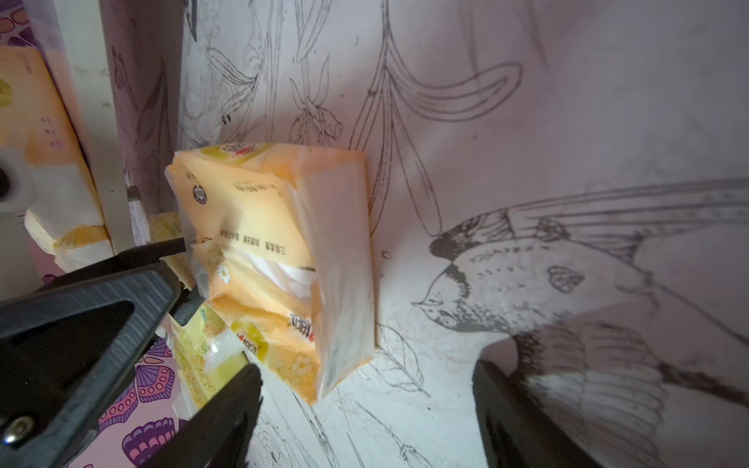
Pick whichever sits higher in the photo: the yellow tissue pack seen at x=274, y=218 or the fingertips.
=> the yellow tissue pack seen at x=274, y=218
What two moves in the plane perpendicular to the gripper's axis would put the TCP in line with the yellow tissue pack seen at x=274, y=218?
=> left: 3.6 centimeters / up: 4.7 centimeters
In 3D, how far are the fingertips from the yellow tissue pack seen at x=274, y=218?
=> 6.5 centimeters
